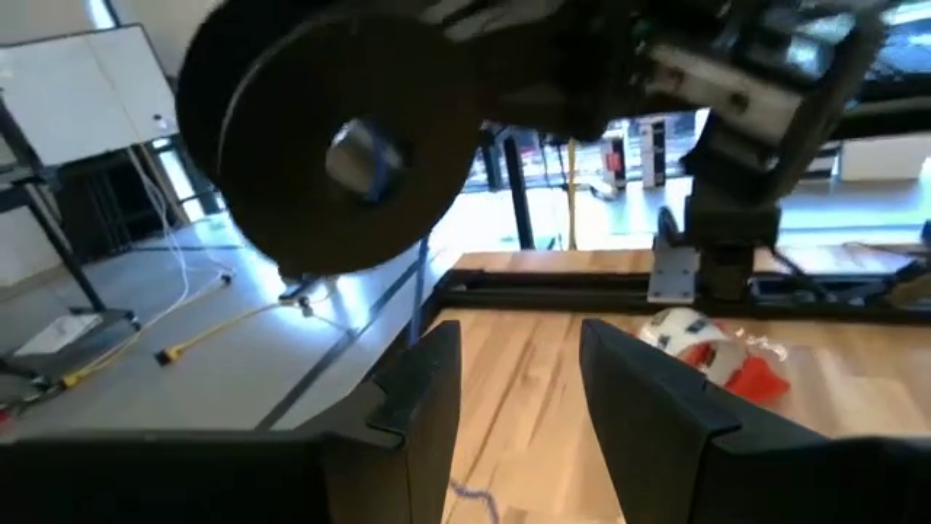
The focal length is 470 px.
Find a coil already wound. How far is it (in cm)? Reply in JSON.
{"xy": [370, 67], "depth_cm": 9.8}
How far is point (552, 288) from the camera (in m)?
0.638
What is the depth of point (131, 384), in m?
2.256
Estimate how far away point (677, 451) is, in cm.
6.3
